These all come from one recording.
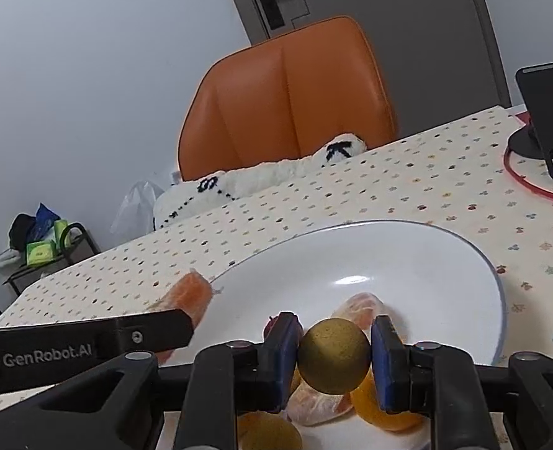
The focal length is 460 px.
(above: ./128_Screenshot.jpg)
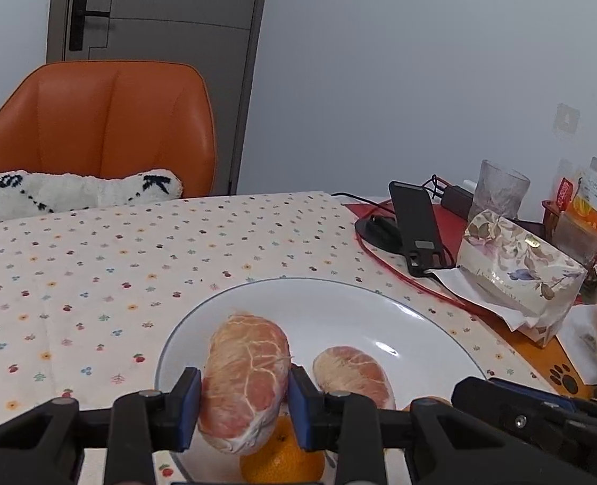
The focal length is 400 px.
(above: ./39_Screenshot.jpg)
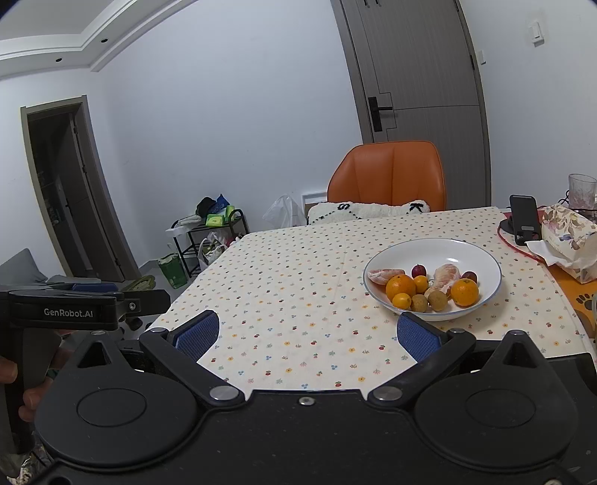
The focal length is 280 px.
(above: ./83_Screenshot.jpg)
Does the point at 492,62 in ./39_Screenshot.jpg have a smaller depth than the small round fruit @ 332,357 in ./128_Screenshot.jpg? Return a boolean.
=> False
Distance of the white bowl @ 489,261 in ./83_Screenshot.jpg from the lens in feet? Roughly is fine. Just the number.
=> 1
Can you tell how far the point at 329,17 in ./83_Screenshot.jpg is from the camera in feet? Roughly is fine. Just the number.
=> 5
